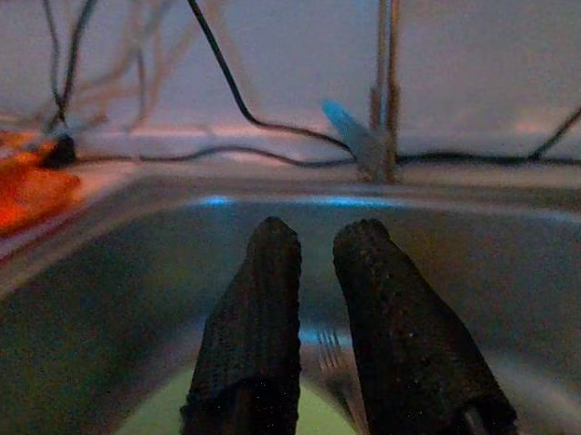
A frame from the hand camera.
The spot at pixel (x=184, y=148) closer than 30 cm to the lens? (yes/no)
No.
What distance is the spot at pixel (x=255, y=99) from the camera at?
The spot at pixel (x=255, y=99) sits about 42.0 cm away.
please estimate depth for the spot at pixel (x=373, y=303)
Estimated at 7.1 cm.
Is the spot at pixel (x=300, y=151) nearer to the point the photo was taken from than the spot at pixel (x=26, y=210)? (yes/no)
No.
Tell me the distance between the spot at pixel (x=249, y=76) and the spot at pixel (x=26, y=210).
They're about 25.5 cm apart.
Does the camera see the spot at pixel (x=220, y=306) at a greater distance than the spot at pixel (x=249, y=76)? (yes/no)
No.
